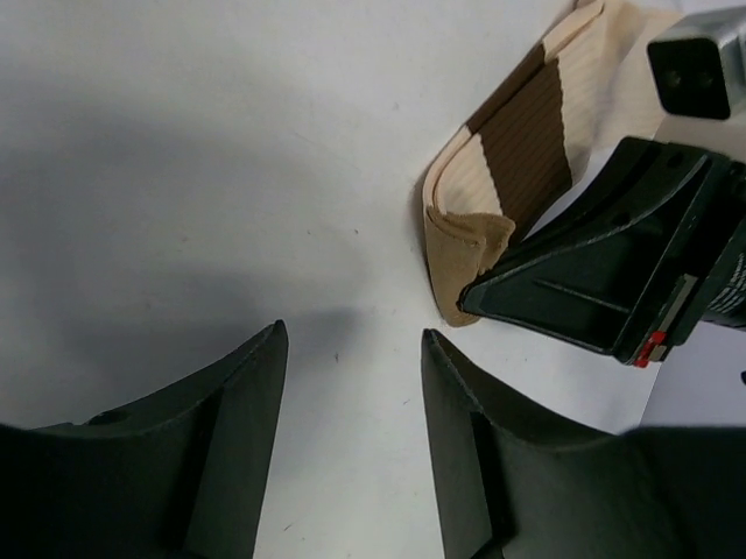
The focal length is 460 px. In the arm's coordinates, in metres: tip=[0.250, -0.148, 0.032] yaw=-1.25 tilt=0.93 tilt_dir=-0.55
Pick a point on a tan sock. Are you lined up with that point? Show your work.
Tan sock: at (578, 93)
Where the gripper would land if lowered vertically: (304, 314)
Error right in the picture ≈ 0.190 m
Error up in the picture ≈ 0.082 m
Picture right, in the arm's axes = (cos(yaw), sin(yaw)) = (cos(-1.25), sin(-1.25)) = (0.315, -0.949)
Picture up, in the arm's axes = (-sin(yaw), cos(yaw)) = (0.949, 0.315)
Move = error right · picture right + error up · picture up = 0.190 · (0.315, -0.949) + 0.082 · (0.949, 0.315) = (0.138, -0.154) m
Target = tip + move = (0.250, -0.148) + (0.138, -0.154) = (0.388, -0.302) m
Length of the move = √(0.138² + (-0.154)²) = 0.207 m
Lined up (within 0.02 m)? 0.207 ≥ 0.02, so no
